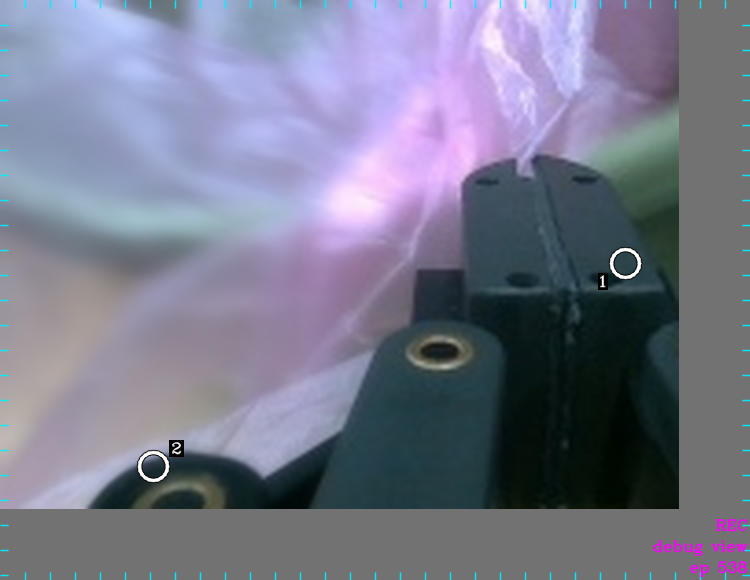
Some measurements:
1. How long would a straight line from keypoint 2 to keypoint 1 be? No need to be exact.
Approx. 0.05 m.
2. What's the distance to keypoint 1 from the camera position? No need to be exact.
Approx. 0.08 m.
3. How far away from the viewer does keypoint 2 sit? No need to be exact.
Approx. 0.07 m.
